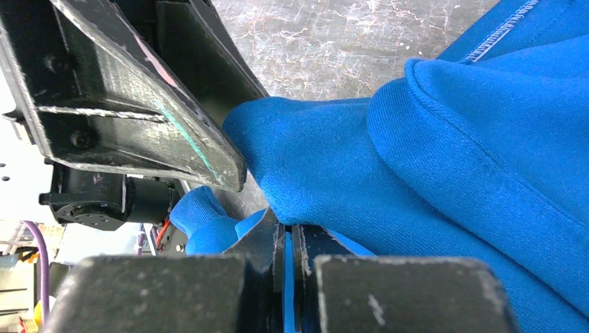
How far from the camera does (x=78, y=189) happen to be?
0.33m

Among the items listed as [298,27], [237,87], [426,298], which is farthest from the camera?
[298,27]

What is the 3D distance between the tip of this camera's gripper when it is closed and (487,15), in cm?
20.3

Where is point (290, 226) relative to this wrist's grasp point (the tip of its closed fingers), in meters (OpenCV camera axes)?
(0.001, 0.004, -0.046)

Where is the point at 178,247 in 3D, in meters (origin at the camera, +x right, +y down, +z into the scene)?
(-0.151, 0.105, 0.394)

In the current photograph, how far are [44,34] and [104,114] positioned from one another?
0.106 feet

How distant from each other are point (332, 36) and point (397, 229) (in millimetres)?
262

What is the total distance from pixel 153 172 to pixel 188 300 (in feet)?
0.32

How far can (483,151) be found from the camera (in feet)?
0.36

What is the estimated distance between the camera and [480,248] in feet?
0.38

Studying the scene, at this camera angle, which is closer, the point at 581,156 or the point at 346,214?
the point at 346,214

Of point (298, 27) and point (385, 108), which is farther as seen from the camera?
point (298, 27)

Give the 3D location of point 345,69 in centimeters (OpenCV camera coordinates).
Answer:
(5.2, -9.6, 29.5)

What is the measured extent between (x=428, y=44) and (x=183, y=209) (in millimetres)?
295

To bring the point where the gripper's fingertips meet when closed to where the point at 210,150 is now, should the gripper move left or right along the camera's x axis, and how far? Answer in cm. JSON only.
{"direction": "left", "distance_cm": 2.7}

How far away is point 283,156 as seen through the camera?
11.0 cm

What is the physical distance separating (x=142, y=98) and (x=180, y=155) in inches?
0.93

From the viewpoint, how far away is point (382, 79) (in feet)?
0.87

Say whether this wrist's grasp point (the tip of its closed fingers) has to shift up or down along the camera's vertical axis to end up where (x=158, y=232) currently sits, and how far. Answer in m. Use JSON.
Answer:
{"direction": "down", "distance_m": 0.078}

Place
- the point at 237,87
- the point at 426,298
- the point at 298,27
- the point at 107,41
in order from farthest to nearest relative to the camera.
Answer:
the point at 298,27, the point at 237,87, the point at 107,41, the point at 426,298

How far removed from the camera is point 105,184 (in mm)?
346

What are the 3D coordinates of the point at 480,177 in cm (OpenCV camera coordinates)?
(6.9, 0.4, 11.0)

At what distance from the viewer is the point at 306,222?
10.1cm

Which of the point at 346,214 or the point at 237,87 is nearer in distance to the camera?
the point at 346,214

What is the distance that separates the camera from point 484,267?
3.3cm

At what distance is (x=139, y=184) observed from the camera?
398mm

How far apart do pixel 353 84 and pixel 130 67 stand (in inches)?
8.79
